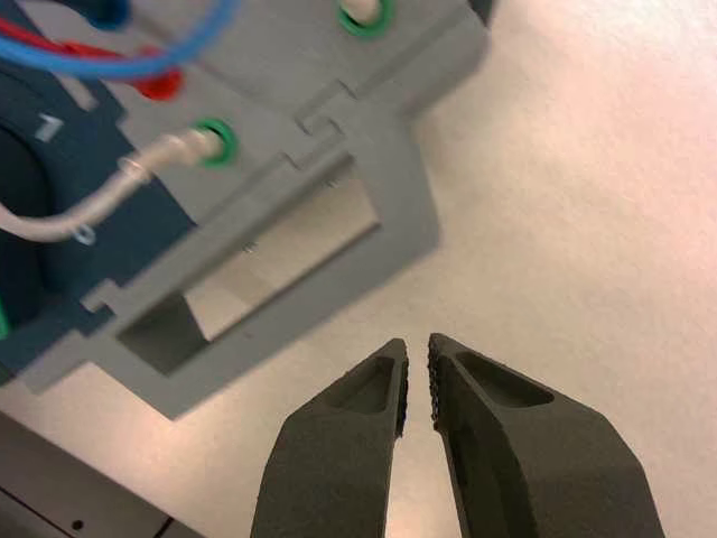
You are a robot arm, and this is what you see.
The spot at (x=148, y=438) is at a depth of 30 cm.
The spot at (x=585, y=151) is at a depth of 21 cm.
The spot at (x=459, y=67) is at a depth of 13 cm.
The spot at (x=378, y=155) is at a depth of 14 cm.
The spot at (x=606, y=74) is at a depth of 20 cm.
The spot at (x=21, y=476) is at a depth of 47 cm.
